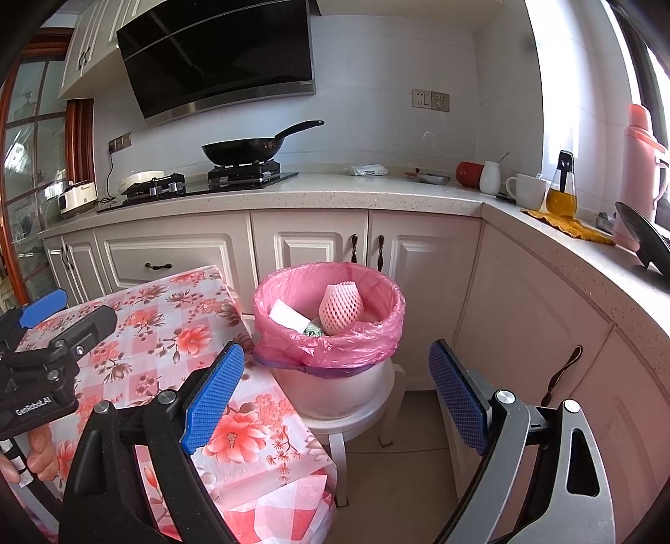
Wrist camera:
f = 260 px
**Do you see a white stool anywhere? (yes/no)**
yes

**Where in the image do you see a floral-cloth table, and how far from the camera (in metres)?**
[168, 335], 0.402 m

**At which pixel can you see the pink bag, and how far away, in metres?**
[331, 347], 0.312 m

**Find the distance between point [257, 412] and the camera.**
0.285 m

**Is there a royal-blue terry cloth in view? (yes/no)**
no

